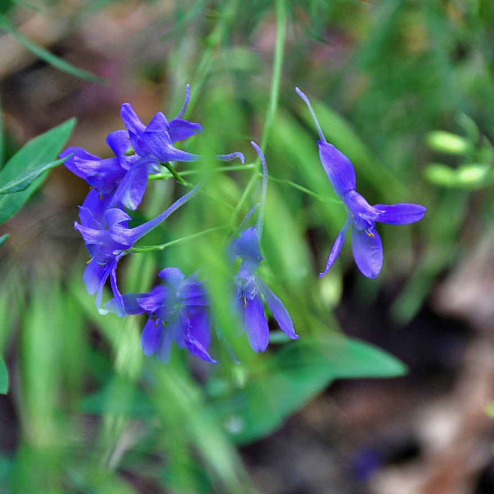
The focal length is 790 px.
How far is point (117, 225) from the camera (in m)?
0.146
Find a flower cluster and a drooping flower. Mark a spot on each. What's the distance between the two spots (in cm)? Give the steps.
Flower cluster: pixel (118, 240), depth ≈ 14.6 cm
Drooping flower: pixel (254, 282), depth ≈ 15.0 cm
Offset in the image plane ≈ 2.7 cm
Depth offset = 15.0 - 14.6 = 0.4 cm
Distance = sqrt(offset in the image plane^2 + depth offset^2) = sqrt(2.7^2 + 0.4^2) = 2.7 cm
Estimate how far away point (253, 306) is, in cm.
15.1
